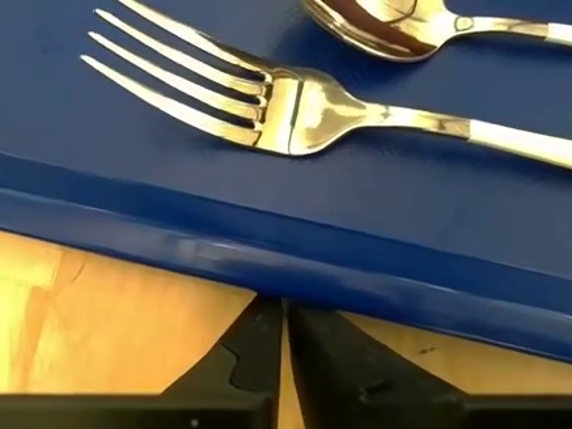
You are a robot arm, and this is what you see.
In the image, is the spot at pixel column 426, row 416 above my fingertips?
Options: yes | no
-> no
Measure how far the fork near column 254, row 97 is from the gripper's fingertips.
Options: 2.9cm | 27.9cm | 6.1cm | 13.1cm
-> 6.1cm
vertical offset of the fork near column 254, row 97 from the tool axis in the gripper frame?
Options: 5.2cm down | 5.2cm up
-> 5.2cm up
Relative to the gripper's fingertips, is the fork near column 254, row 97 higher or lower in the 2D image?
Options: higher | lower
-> higher
